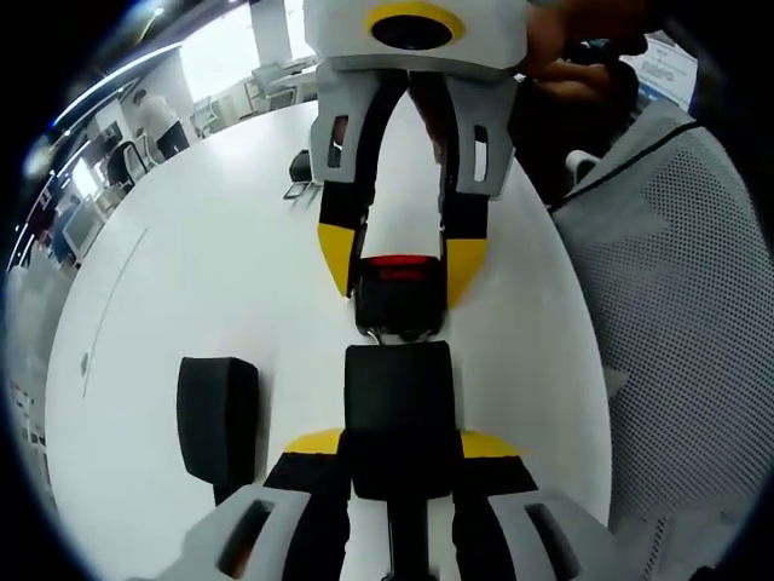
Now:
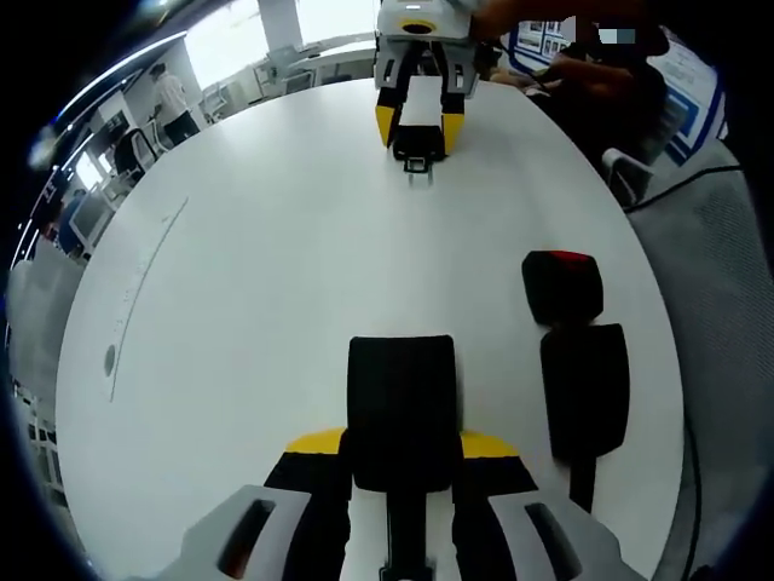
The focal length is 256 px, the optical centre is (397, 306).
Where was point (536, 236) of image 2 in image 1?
[397, 243]
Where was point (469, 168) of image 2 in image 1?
hidden
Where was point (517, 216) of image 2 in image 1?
[382, 223]
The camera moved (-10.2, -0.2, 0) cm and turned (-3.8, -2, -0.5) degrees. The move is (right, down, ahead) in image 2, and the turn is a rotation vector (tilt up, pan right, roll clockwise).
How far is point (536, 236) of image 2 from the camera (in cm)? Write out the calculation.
Same point in image 1: (397, 243)
Lens distortion: too large to triangulate
Depth ~ 17.5 cm
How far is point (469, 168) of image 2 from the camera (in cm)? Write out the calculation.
Same point in image 1: hidden, so can't triangulate
Depth ~ 21.2 cm
